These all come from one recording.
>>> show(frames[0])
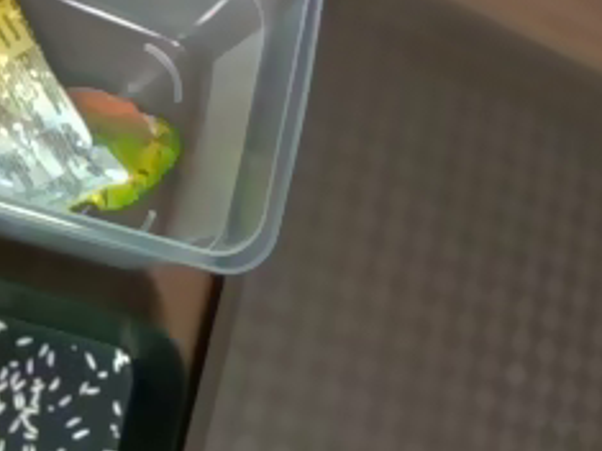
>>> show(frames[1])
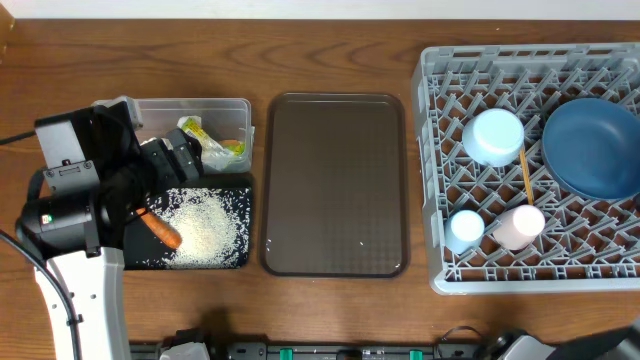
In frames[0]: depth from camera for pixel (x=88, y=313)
Approximately 35.3 cm
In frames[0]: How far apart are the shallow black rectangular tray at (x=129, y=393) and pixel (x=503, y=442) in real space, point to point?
Approximately 20.4 cm
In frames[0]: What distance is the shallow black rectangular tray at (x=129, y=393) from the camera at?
Approximately 35.9 cm
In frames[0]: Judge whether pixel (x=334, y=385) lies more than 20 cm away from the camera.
Yep
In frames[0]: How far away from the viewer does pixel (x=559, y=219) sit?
Approximately 49.4 cm
